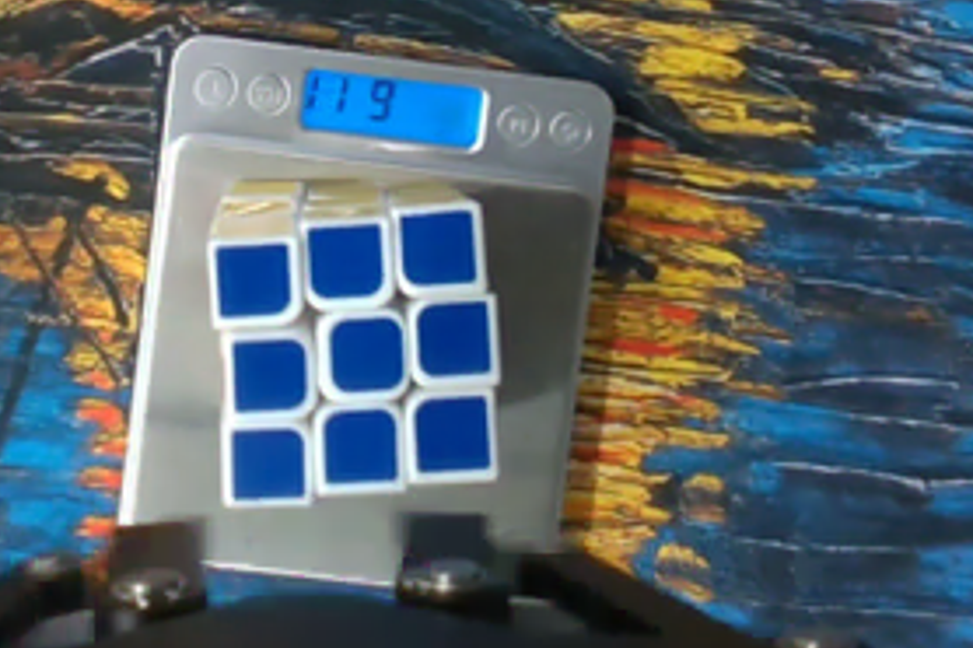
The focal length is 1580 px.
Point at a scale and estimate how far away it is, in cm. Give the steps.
Position in the image: (330, 148)
Edge pixels: (144, 294), (582, 343)
Span in pixels = √((582 - 144)² + (343 - 294)²) = 441 px
Real span ≈ 10.4 cm
Depth = focal length · real span / span in pixels = 1580 · 10.4 / 441 = 37.3 cm
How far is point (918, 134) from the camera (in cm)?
38.5
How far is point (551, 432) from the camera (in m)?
0.377
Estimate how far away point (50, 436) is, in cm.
38.3
